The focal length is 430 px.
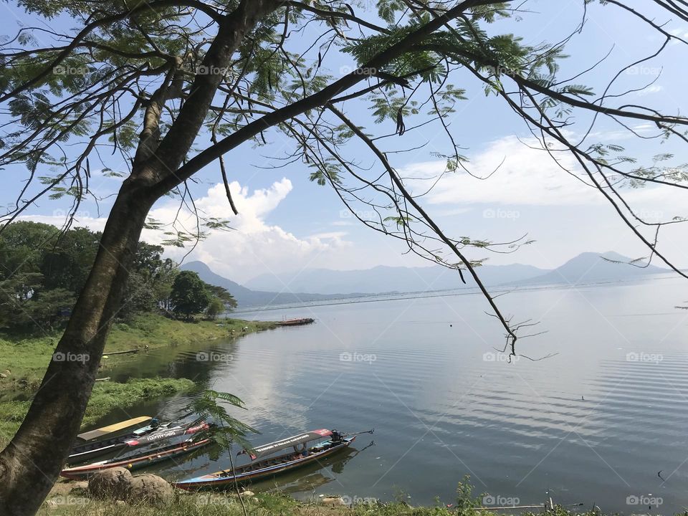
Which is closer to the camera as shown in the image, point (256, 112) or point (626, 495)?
point (256, 112)

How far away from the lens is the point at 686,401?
53.9 feet

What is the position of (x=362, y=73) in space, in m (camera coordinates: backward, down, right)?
(-1.81, -0.78, 0.08)

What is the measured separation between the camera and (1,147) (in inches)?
140

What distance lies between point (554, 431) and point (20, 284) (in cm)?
3319

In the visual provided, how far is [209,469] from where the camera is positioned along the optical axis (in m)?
12.6

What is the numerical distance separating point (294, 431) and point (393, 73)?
15405 millimetres

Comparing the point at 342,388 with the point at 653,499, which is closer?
the point at 653,499

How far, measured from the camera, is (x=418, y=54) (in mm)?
2387

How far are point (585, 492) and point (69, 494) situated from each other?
38.4ft

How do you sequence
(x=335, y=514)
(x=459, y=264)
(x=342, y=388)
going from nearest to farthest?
(x=459, y=264)
(x=335, y=514)
(x=342, y=388)

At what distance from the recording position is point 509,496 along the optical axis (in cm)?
1034

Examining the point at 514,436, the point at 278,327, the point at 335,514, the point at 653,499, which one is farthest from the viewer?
the point at 278,327

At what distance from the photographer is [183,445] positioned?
45.3ft

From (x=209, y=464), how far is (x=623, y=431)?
13316mm

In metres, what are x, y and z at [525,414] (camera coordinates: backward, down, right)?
(-16.06, 5.87, 6.80)

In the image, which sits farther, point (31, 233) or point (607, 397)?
point (31, 233)

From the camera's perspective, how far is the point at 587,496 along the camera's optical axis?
1025 centimetres

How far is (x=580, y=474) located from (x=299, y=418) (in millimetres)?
10035

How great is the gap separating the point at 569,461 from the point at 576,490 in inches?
64.8

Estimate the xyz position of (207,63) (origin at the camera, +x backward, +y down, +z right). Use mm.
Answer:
(-2094, -950, -667)

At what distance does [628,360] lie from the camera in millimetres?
23234

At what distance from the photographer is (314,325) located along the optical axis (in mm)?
66188
